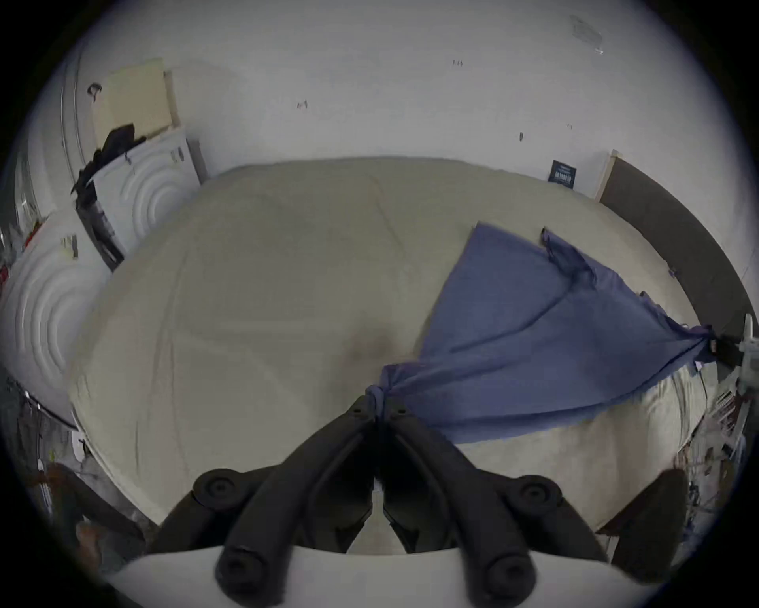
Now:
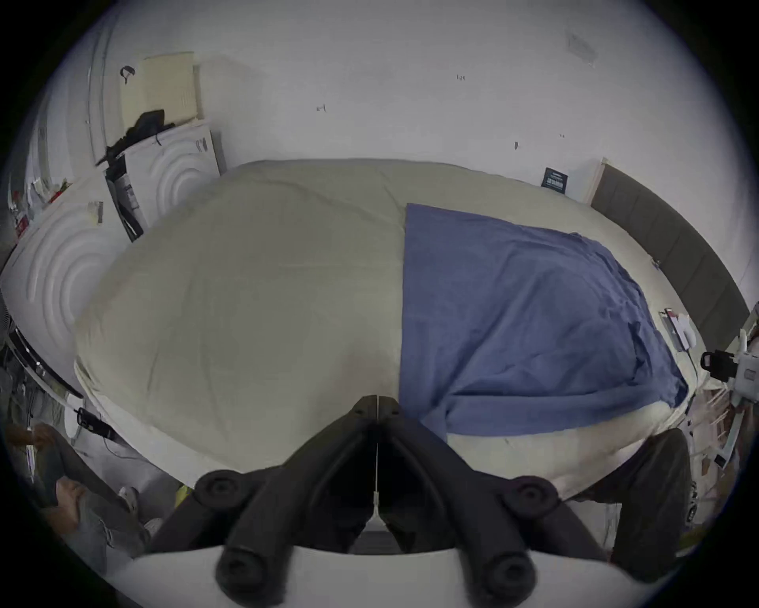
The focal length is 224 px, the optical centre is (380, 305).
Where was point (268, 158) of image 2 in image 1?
[251, 162]
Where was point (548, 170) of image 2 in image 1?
[555, 163]
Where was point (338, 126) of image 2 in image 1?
[324, 123]
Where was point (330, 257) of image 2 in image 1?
[306, 314]
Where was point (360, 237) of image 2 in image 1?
[344, 279]
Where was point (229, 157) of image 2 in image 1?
[209, 164]
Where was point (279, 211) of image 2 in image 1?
[251, 239]
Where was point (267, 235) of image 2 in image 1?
[235, 277]
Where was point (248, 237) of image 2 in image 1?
[214, 280]
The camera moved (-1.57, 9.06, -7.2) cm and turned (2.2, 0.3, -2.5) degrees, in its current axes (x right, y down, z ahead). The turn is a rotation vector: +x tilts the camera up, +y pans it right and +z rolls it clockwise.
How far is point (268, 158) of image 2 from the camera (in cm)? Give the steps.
Same point in image 1: (251, 162)
Lens distortion: too large to triangulate
Depth ≈ 94.9 cm
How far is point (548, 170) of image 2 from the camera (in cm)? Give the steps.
Same point in image 1: (555, 163)
Lens distortion: too large to triangulate
Depth ≈ 84.9 cm
